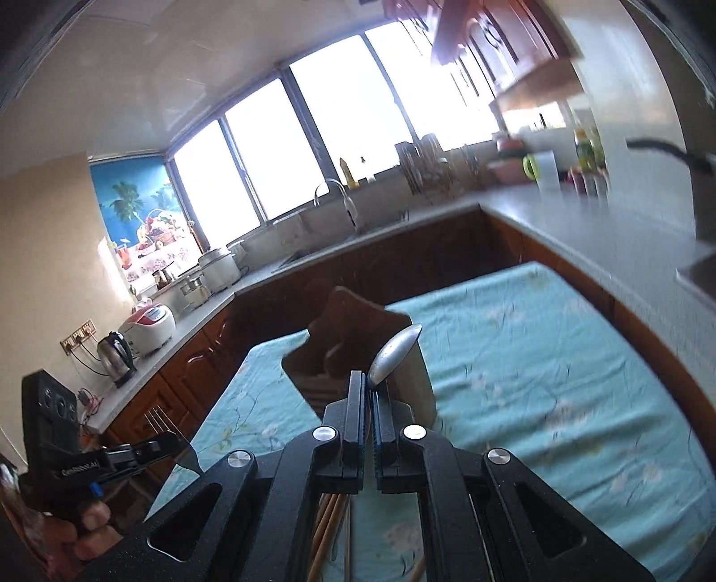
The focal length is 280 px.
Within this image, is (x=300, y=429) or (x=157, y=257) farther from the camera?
(x=157, y=257)

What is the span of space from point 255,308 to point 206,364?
464 mm

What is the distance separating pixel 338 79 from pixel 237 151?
973 mm

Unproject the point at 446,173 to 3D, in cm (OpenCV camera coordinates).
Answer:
(46.1, -74.6, 136.2)

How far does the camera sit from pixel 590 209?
1.792 feet

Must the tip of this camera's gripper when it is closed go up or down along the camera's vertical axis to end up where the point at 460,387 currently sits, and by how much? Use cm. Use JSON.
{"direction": "down", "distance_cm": 6.9}

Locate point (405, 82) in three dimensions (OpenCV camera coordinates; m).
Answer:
(0.288, -1.563, 1.426)

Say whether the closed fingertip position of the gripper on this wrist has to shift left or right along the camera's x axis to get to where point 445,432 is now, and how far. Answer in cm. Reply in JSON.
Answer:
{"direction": "right", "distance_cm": 9.3}

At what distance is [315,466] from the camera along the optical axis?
0.07m

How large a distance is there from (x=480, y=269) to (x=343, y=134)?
1.32 meters

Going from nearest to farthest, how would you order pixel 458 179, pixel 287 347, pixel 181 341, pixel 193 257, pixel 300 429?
pixel 300 429
pixel 287 347
pixel 181 341
pixel 458 179
pixel 193 257

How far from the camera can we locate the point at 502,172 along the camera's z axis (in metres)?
1.25

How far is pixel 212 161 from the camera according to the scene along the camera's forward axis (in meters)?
1.83

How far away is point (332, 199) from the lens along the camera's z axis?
1.71m

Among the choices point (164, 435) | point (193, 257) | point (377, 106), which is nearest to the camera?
point (164, 435)

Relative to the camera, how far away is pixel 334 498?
255mm

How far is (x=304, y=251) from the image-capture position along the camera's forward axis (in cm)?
176.6

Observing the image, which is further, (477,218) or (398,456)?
(477,218)

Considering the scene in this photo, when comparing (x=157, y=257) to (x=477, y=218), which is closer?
(x=477, y=218)

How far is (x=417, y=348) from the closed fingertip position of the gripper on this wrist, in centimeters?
15.8

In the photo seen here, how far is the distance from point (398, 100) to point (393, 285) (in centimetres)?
131.6

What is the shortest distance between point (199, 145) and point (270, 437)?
8.122ft

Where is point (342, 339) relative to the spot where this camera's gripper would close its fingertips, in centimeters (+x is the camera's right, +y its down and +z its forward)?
(-2.5, 0.0, 18.4)

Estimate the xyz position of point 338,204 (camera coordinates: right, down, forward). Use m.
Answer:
(-0.164, -0.669, 1.706)

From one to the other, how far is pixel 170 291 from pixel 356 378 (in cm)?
197.5

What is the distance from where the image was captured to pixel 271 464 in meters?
0.07

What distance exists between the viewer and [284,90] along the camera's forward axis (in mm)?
1530
